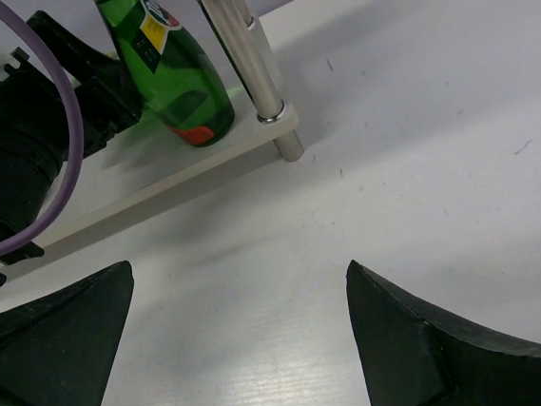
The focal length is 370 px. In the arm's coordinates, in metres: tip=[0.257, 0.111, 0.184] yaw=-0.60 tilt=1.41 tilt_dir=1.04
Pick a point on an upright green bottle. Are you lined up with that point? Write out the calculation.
Upright green bottle: pixel (172, 67)
Going straight down, the gripper lands at: (343, 353)
Offset right in the image ≈ -0.078 m
Offset up in the image ≈ 0.200 m
Image right, in the arm's axes = (cos(yaw), sin(yaw)) = (cos(-0.60), sin(-0.60)) = (0.825, -0.565)
Image up, in the arm's axes = (-sin(yaw), cos(yaw)) = (0.565, 0.825)
Move = offset right × image right + offset up × image up = -0.078 × (0.825, -0.565) + 0.200 × (0.565, 0.825) = (0.049, 0.209) m
Goal = tip + move = (0.257, 0.111) + (0.049, 0.209) = (0.306, 0.320) m
Length of the move = √(0.049² + 0.209²) = 0.215 m
Lined up (within 0.02 m)? 0.215 ≥ 0.02, so no
